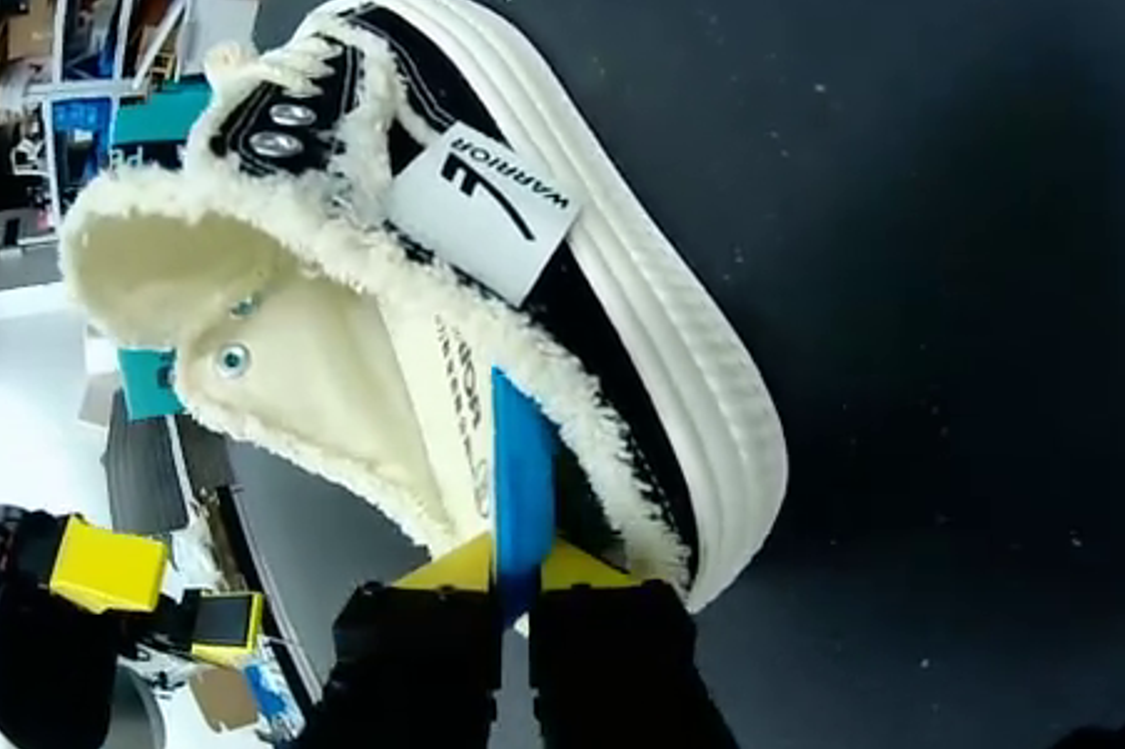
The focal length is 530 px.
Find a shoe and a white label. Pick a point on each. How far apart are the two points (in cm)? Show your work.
Shoe: at (330, 343), depth ≈ 14.3 cm
White label: at (467, 200), depth ≈ 10.1 cm
Gap across the image ≈ 5.1 cm
Depth gap = 14.3 − 10.1 = 4.2 cm
Distance = √(gap across the image² + depth gap²) = √(5.1² + 4.2²) = 6.6 cm
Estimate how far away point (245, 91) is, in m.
0.11
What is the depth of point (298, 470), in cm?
40.7
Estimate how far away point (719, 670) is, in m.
0.12
